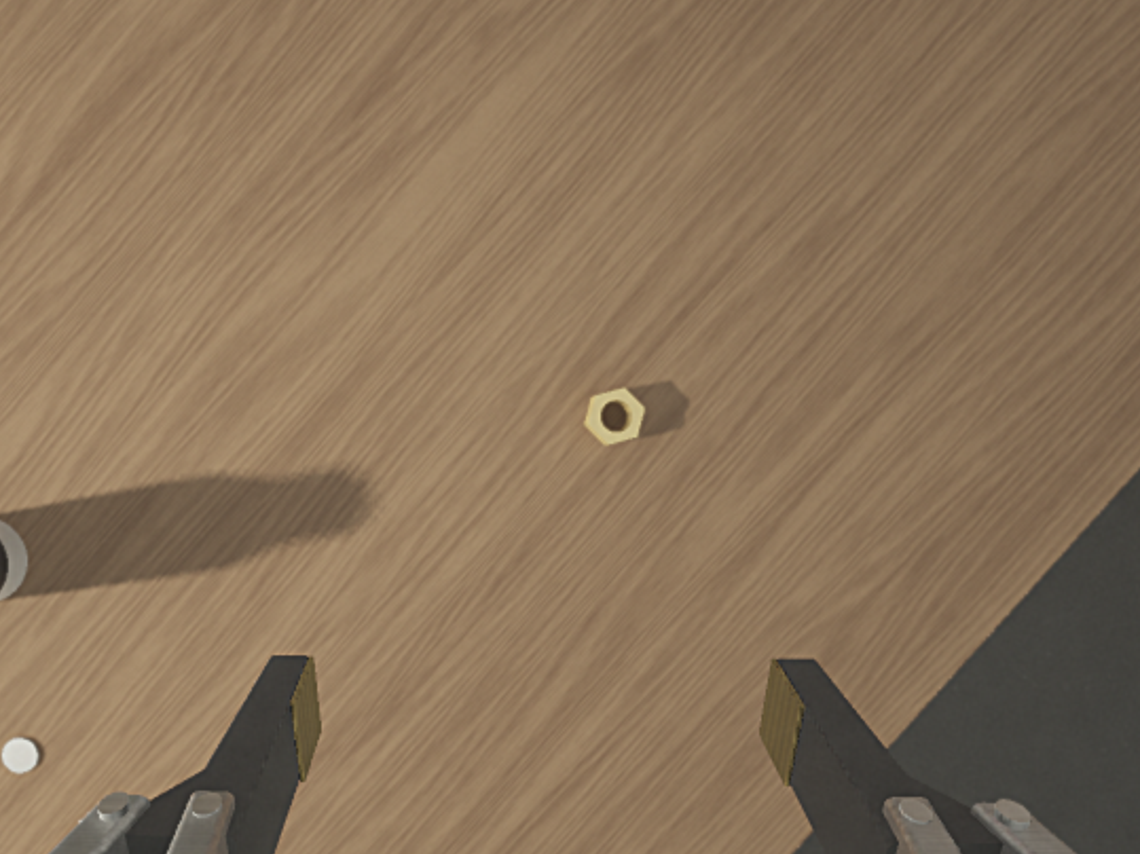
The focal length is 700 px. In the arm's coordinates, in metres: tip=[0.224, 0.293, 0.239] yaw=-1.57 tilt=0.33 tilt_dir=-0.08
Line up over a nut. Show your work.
Nut: at (631, 417)
Going straight down, the gripper lands at: (502, 551)
Offset right in the picture ≈ 0.065 m
Offset up in the picture ≈ 0.071 m
Picture right, in the arm's axes = (cos(yaw), sin(yaw)) = (cos(-1.57), sin(-1.57)) = (0.001, -1.000)
Picture up, in the arm's axes = (-sin(yaw), cos(yaw)) = (1.000, 0.001)
Move = offset right × picture right + offset up × picture up = 0.065 × (0.001, -1.000) + 0.071 × (1.000, 0.001) = (0.071, -0.065) m
New position = tip + move = (0.224, 0.293) + (0.071, -0.065) = (0.295, 0.228) m
Length of the move = √(0.071² + (-0.065)²) = 0.096 m
Lined up before moving (within 0.02 m)? 0.096 ≥ 0.02, so no
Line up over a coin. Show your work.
Coin: at (20, 755)
Going straight down, the gripper lands at: (502, 551)
Offset right in the picture ≈ -0.254 m
Offset up in the picture ≈ -0.108 m
Picture right, in the arm's axes = (cos(yaw), sin(yaw)) = (cos(-1.57), sin(-1.57)) = (0.001, -1.000)
Picture up, in the arm's axes = (-sin(yaw), cos(yaw)) = (1.000, 0.001)
Move = offset right × picture right + offset up × picture up = -0.254 × (0.001, -1.000) + (-0.108) × (1.000, 0.001) = (-0.108, 0.254) m
New position = tip + move = (0.224, 0.293) + (-0.108, 0.254) = (0.116, 0.547) m
Length of the move = √((-0.108)² + 0.254²) = 0.276 m
Lined up before moving (within 0.02 m)? 0.276 ≥ 0.02, so no
